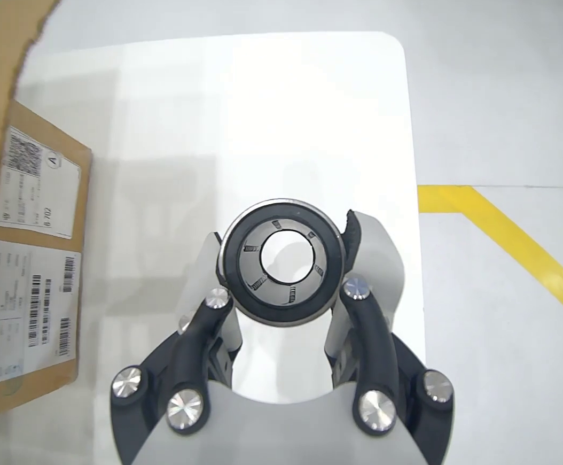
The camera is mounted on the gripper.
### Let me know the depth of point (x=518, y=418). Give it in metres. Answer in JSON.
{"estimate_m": 0.650}

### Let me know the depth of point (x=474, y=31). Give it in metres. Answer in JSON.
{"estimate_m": 0.946}

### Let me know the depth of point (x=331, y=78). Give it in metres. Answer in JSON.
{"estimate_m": 0.265}

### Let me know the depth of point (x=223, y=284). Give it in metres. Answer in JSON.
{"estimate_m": 0.099}

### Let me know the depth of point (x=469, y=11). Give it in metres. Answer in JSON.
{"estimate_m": 0.969}

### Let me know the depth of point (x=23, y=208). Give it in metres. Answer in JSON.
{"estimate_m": 0.192}

